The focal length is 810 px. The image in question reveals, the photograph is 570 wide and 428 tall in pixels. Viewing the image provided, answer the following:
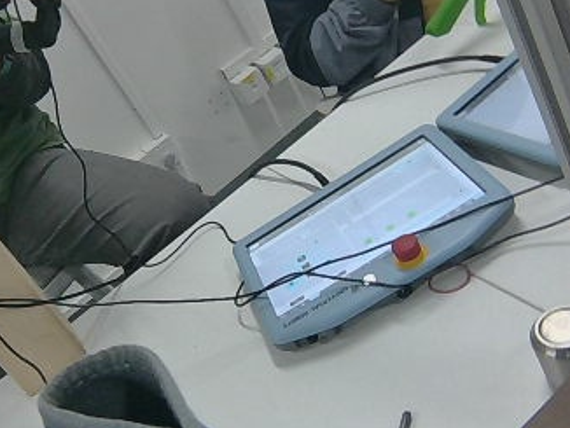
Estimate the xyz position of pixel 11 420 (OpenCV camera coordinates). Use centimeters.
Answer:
(-35.2, 26.6, 103.1)

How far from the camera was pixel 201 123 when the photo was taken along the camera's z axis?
2.503 m

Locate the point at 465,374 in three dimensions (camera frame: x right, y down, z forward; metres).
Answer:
(0.163, 0.146, 0.767)

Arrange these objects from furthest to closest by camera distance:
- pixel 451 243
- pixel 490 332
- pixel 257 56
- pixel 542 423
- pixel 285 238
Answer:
pixel 257 56
pixel 285 238
pixel 451 243
pixel 490 332
pixel 542 423

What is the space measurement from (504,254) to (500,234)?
3.0 centimetres

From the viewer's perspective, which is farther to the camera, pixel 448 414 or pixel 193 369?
pixel 193 369

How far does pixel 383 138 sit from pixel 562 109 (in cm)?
64.5

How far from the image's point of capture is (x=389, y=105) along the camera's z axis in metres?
1.185

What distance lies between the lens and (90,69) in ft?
7.485

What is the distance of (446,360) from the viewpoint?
0.789 meters

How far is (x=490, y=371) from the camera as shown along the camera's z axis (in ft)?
2.484

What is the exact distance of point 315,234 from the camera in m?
0.982

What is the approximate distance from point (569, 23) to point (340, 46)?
1.034m

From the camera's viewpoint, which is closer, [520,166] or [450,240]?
[450,240]

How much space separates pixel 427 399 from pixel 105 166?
73.4 centimetres

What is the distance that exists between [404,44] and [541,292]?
79.2 centimetres

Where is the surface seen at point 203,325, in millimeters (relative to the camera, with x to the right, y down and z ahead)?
(-100, 137, 999)

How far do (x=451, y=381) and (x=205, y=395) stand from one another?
10.98 inches

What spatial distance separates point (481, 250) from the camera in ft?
2.868

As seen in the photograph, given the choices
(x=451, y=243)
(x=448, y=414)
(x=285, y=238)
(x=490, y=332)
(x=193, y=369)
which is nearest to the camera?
(x=448, y=414)

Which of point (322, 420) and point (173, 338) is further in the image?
point (173, 338)

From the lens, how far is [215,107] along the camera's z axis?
8.252ft

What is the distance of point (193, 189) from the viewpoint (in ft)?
4.155
